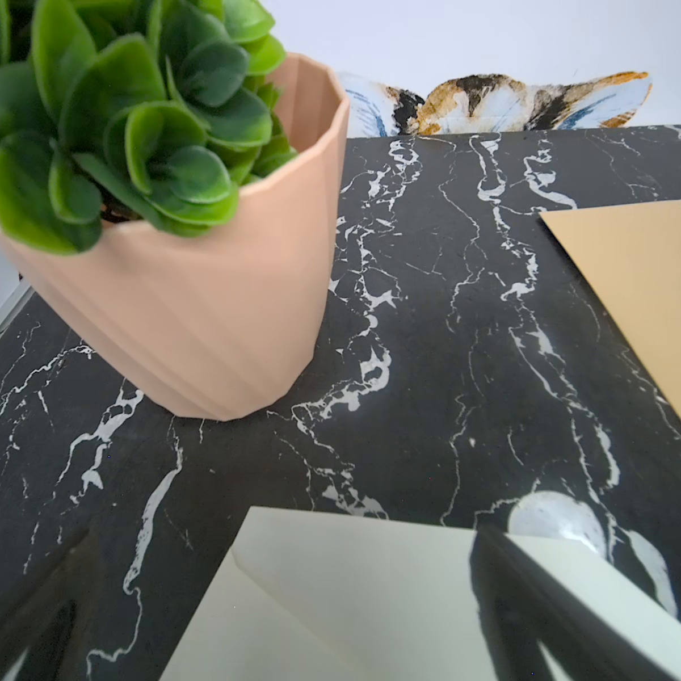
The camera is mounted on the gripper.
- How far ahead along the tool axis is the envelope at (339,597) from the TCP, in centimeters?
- about 2.2cm
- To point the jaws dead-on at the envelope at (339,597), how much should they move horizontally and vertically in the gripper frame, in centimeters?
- right by 1.9cm, down by 5.8cm
